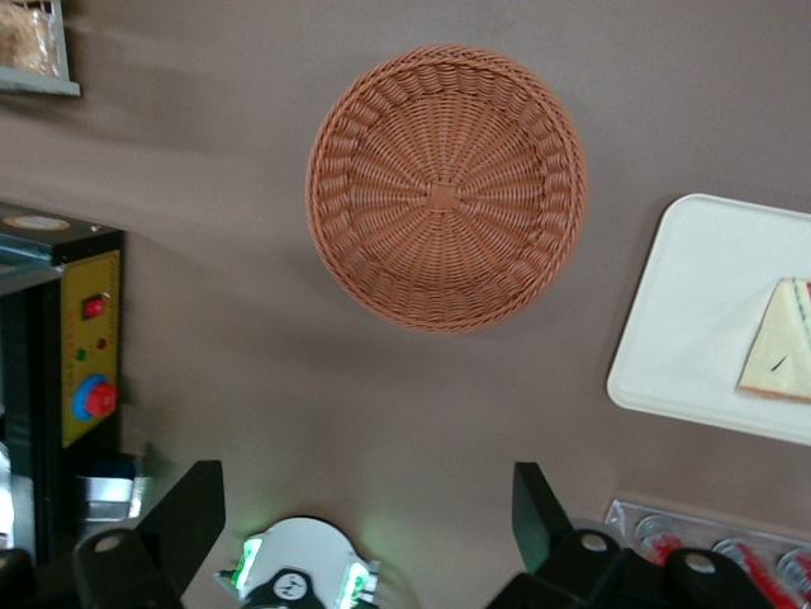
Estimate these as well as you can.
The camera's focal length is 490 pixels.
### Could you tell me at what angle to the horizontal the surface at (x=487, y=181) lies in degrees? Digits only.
1

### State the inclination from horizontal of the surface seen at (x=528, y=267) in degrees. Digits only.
52

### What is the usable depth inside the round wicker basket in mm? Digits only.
50

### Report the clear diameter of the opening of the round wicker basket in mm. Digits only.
275

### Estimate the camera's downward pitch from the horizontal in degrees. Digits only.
73

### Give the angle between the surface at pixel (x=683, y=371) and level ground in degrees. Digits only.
0

